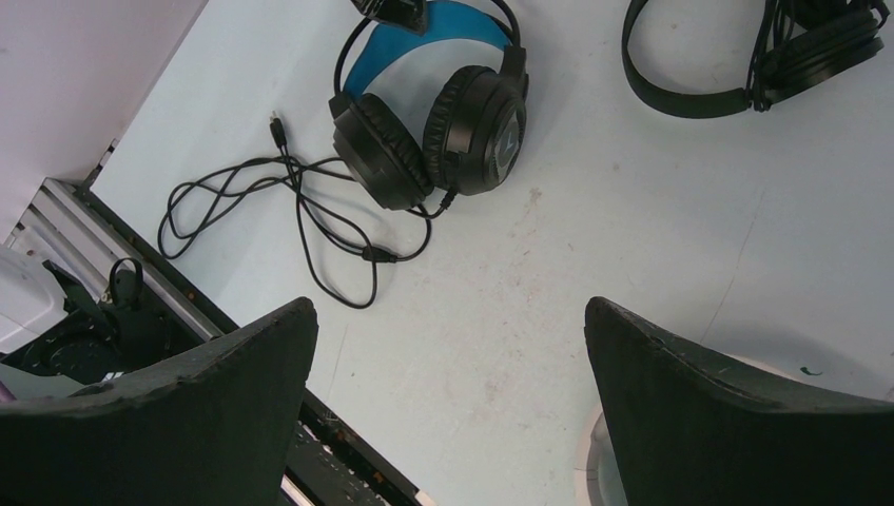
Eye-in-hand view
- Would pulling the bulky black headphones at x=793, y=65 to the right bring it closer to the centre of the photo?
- no
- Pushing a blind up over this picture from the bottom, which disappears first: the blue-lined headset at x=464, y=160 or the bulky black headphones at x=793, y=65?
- the blue-lined headset
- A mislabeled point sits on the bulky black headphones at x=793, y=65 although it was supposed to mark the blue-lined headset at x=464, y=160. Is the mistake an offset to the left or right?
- right
